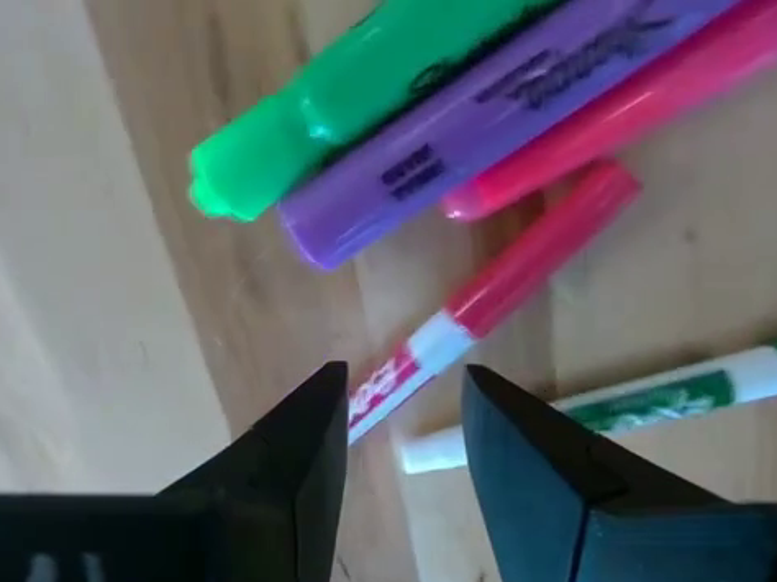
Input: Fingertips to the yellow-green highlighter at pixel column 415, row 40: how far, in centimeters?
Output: 6.6 centimeters
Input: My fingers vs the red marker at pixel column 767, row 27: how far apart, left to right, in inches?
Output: right: 2.3 inches
